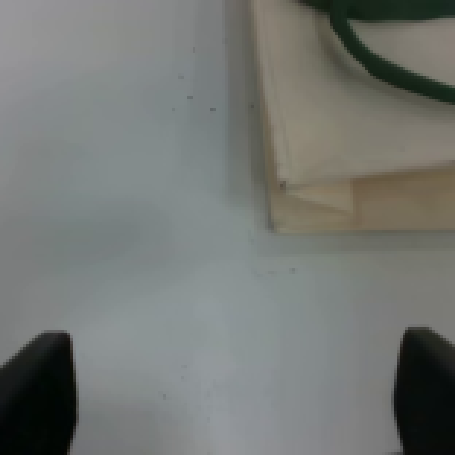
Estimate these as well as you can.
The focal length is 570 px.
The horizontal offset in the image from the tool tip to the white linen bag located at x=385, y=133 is 4.0 inches to the right.
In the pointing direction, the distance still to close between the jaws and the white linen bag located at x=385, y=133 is 9.8 inches.
